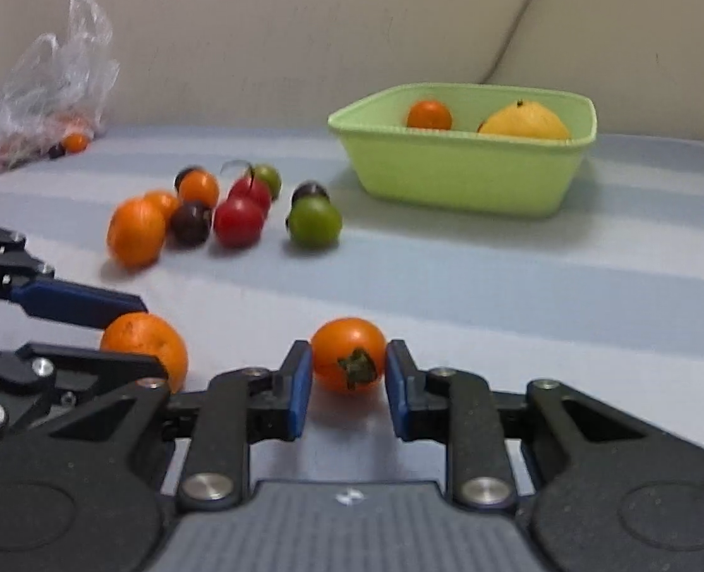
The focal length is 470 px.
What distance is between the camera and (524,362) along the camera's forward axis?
0.575 feet

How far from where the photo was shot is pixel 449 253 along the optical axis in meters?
0.244

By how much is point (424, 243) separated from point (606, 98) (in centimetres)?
28.8

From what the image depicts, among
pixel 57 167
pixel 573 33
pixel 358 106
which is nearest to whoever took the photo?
pixel 358 106

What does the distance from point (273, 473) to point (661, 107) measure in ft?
1.498

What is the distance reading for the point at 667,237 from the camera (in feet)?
0.755

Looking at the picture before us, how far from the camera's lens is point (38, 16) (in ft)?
1.770

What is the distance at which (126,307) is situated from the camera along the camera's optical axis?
6.96 inches

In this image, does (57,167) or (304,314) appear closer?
(304,314)

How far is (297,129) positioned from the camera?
0.480 metres

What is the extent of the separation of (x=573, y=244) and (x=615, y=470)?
0.662ft

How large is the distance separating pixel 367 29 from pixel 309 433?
409 mm

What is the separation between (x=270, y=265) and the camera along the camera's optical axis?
252 mm

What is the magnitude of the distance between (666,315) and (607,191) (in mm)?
136

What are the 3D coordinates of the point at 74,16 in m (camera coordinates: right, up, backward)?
(-0.389, 0.364, -0.489)

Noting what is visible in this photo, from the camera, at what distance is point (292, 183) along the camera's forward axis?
0.344 meters

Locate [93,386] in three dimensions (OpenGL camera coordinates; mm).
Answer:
(-80, -33, -129)

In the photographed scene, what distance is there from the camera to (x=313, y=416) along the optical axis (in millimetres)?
167

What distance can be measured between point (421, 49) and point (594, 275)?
314 millimetres

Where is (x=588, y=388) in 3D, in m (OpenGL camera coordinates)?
(0.089, -0.040, -0.159)

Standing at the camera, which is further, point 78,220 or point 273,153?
point 273,153

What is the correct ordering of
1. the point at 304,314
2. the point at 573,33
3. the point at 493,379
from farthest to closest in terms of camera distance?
1. the point at 573,33
2. the point at 304,314
3. the point at 493,379

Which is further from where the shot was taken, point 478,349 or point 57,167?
point 57,167
